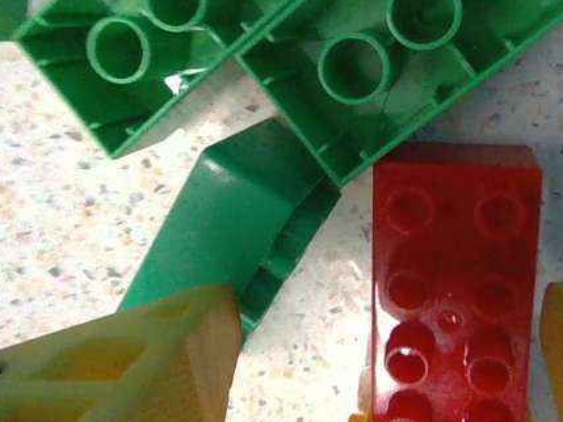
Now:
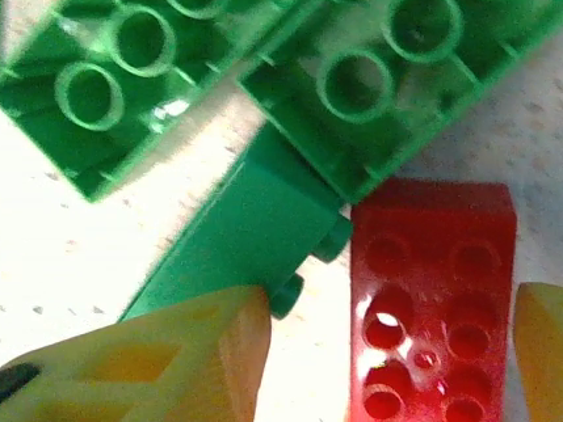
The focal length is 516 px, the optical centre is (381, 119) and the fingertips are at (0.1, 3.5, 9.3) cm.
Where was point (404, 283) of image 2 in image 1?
[428, 237]
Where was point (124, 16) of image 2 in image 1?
out of view
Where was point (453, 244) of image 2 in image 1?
[478, 197]
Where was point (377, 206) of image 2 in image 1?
[398, 163]
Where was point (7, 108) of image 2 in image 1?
[35, 56]
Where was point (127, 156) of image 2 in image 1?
[151, 116]
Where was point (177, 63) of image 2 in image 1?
[208, 22]
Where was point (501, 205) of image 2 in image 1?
[527, 161]
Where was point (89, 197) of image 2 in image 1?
[112, 153]
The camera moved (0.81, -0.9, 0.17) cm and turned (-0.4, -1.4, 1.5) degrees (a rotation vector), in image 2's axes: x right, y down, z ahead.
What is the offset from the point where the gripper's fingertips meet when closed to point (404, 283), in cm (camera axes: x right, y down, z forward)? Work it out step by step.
Match in image 1: (428, 237)
Lens distortion: small
With the camera's turn undone = (428, 237) rotated by (0.4, 1.4, -1.5) degrees = (444, 232)
Shift in y = 232 - 283 = -51 px
Pixels from centre = 232 - 119 = 113 px
Depth = (focal length * move down - pixels from centre * move ahead) / shift = (516 * (-0.9) - 113 * 0.17) / (-51) = (-464.4 - 19.21) / (-51) = -483.61 / (-51) = 9.5 cm
Right of the camera = (x - centre x) * depth / focal length = (404 - 381) * 9.5 / 516 = 0.4 cm
Down from the camera = (y - centre y) * depth / focal length = (283 - 119) * 9.5 / 516 = 3.0 cm
Offset = (right, down, depth) - fingertips = (0.4, 3.0, 9.5) - (0.1, 3.5, 9.3) = (0.3, -0.5, 0.2) cm
Between the fingers? yes
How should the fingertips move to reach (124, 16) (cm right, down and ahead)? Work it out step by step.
Match in image 1: out of view, so can't triangulate
Depth ~ 9.8 cm
Right of the camera = (x - centre x) * depth / focal length = (124 - 381) * 9.8 / 516 = -4.9 cm
Down from the camera = (y - centre y) * depth / focal length = (16 - 119) * 9.8 / 516 = -2.0 cm
Offset = (right, down, depth) - fingertips = (-4.9, -2.0, 9.8) - (0.1, 3.5, 9.3) = (-5.0, -5.5, 0.5) cm
Between the fingers? no
